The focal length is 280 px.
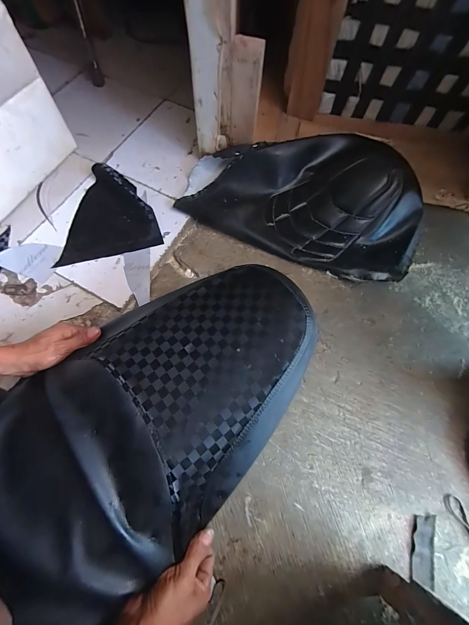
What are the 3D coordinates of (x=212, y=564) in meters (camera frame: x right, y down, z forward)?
(-0.030, 0.342, 0.396)

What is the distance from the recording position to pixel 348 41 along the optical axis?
613 mm

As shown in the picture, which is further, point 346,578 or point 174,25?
point 174,25

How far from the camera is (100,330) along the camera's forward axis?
0.480 m

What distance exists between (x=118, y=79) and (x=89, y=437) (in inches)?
38.47

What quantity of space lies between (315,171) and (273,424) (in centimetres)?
59.0

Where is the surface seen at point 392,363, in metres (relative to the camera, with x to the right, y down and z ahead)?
(0.301, 0.096, 0.549)

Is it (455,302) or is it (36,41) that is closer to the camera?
(455,302)

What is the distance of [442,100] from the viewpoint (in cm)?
68.2

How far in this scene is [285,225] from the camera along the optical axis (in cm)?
66.0

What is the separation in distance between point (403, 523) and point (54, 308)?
28.74 inches

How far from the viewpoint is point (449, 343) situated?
0.561 meters

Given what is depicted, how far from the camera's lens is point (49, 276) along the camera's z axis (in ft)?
1.973

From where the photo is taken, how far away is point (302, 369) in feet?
1.270

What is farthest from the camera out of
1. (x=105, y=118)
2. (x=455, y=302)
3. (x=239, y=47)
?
(x=105, y=118)

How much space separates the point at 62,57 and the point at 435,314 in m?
1.307

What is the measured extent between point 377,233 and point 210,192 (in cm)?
39.5

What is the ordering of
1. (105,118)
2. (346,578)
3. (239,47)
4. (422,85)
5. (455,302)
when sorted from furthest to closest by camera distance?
(105,118) > (422,85) > (455,302) > (239,47) > (346,578)

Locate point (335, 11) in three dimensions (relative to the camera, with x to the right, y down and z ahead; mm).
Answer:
(203, -609, 558)

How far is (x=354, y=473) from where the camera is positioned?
486 millimetres

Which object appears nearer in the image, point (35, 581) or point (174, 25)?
point (35, 581)

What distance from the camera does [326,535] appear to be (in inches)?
17.97

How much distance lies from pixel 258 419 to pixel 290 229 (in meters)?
0.448
